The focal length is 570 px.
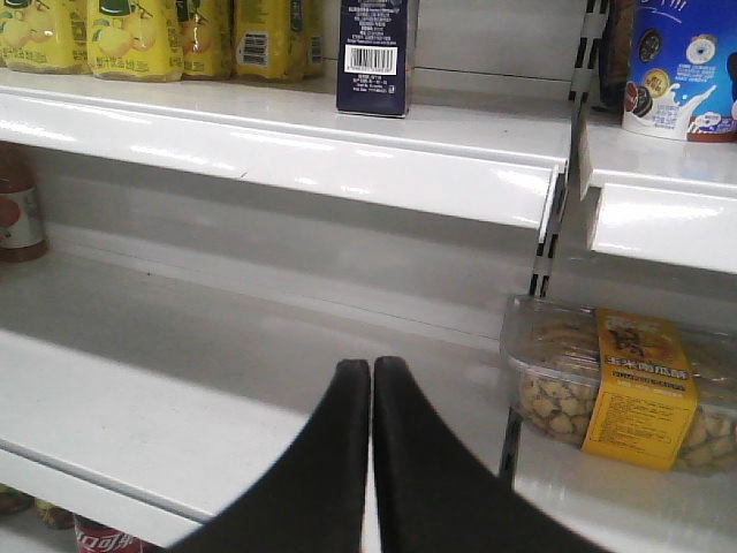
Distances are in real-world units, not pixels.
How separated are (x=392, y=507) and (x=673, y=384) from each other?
0.467m

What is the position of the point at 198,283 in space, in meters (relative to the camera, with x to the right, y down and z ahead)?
(-0.241, 0.041, 0.799)

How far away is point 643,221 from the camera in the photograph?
22.7 centimetres

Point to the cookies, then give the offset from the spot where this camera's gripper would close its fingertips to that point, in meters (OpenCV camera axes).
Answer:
[371, 55], offset (0.000, -0.147, 0.216)

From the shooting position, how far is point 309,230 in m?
0.714

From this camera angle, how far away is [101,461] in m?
0.475

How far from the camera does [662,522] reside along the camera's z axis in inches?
17.76

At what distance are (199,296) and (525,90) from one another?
48.3cm

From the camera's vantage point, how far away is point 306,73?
1.870 feet

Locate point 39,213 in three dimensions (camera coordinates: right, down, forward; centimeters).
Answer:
(-49.4, -6.1, 85.6)

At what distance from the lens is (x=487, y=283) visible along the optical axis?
65.5 centimetres

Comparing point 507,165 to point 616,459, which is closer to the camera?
point 507,165

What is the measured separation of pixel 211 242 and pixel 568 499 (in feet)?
1.743

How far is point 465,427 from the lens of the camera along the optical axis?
0.549 metres

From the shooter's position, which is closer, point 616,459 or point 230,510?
point 230,510

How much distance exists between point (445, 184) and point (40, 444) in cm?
43.1

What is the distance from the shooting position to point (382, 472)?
0.313 feet

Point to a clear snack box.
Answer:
(622, 386)

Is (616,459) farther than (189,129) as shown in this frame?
Yes
